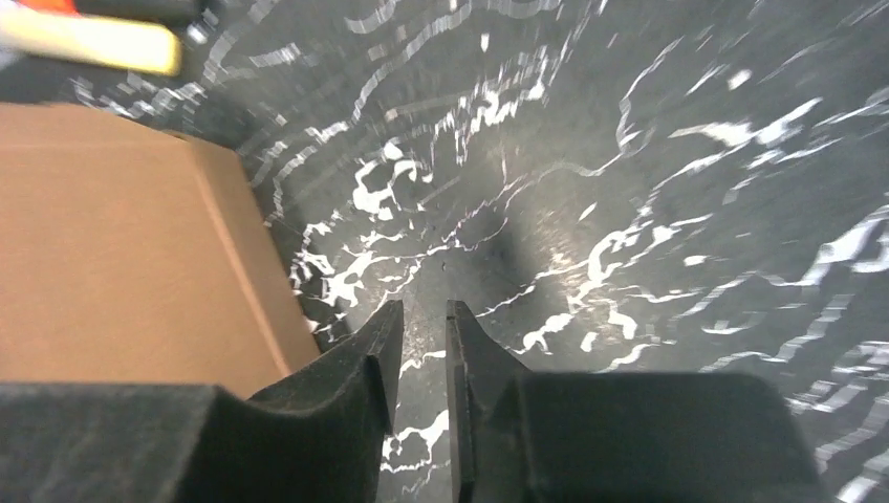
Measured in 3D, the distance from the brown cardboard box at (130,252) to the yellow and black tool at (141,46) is 14 cm.
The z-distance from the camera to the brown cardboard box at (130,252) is 17 cm.
